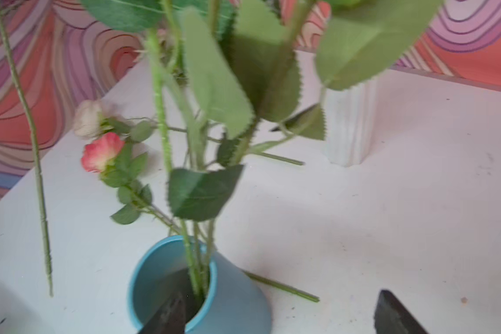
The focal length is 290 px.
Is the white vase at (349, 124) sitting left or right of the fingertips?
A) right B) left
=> A
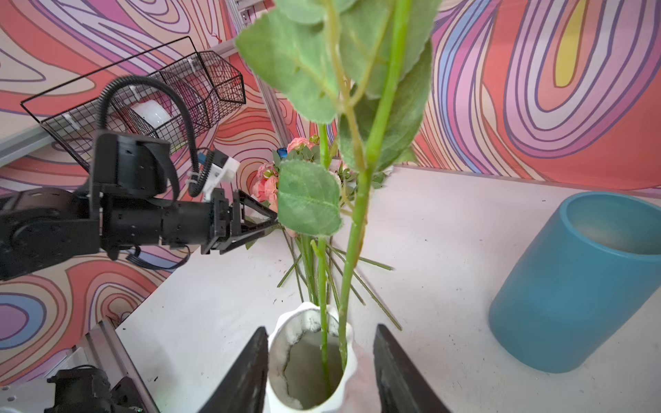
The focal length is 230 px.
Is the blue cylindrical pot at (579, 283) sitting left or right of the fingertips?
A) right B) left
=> A
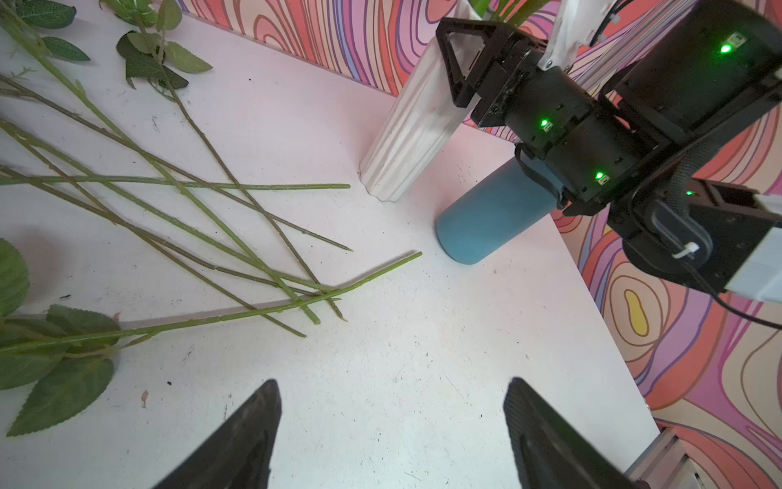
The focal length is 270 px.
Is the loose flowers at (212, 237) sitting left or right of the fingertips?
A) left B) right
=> A
